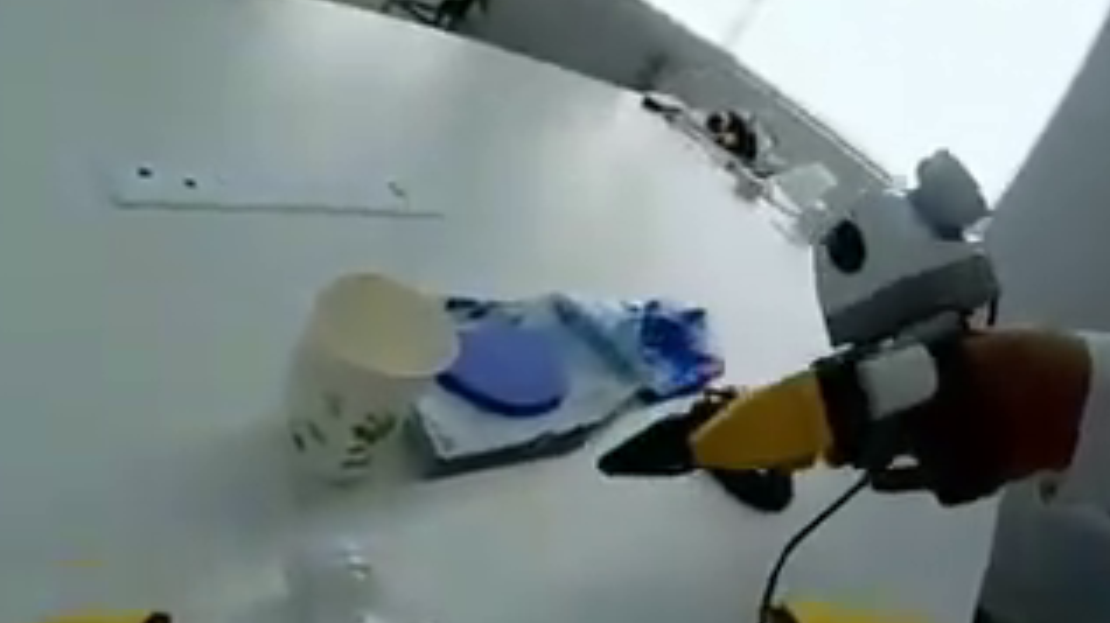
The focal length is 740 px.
Question: Considering only horizontal position, should the paper cup be moved right or left to be centred in the frame?
Answer: right

Question: Is the paper cup narrow enough for a parallel gripper with a 3 cm stroke?
Answer: no

